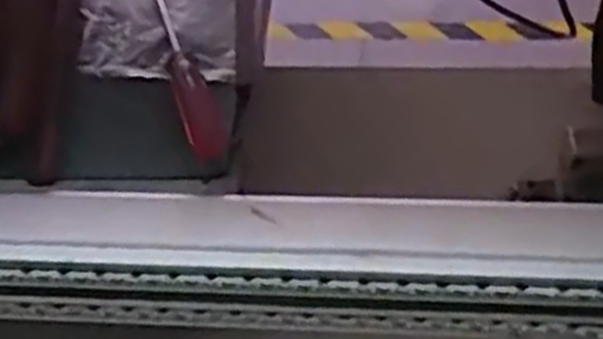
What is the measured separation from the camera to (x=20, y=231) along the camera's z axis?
496mm

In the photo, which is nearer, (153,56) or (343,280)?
(343,280)

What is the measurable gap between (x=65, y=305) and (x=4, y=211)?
60mm

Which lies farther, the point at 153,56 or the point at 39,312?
the point at 153,56

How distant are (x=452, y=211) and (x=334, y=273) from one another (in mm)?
72

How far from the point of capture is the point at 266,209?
0.50m

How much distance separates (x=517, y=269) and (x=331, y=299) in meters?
0.09

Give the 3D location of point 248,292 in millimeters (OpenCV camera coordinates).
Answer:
(-27, 64, 495)

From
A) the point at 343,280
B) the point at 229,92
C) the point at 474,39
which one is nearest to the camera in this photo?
the point at 343,280

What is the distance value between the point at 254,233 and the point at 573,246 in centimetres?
15.9

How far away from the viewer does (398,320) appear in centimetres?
50.5

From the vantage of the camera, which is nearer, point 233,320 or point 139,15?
point 233,320

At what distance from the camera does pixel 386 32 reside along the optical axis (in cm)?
187.4

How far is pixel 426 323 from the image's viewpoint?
0.51m

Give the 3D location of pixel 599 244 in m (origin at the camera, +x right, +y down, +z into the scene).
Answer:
(0.148, 0.037, 0.486)

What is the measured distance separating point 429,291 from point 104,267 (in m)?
0.17

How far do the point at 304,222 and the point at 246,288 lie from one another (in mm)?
46

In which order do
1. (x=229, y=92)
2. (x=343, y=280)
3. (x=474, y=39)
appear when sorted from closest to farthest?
(x=343, y=280)
(x=229, y=92)
(x=474, y=39)

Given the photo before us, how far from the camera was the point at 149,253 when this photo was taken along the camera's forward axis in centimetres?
49.1

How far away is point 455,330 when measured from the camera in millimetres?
509

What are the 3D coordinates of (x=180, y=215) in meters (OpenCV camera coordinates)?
(-0.064, 0.024, 0.508)

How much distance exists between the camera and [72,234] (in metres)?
0.49

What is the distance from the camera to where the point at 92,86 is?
60.0cm
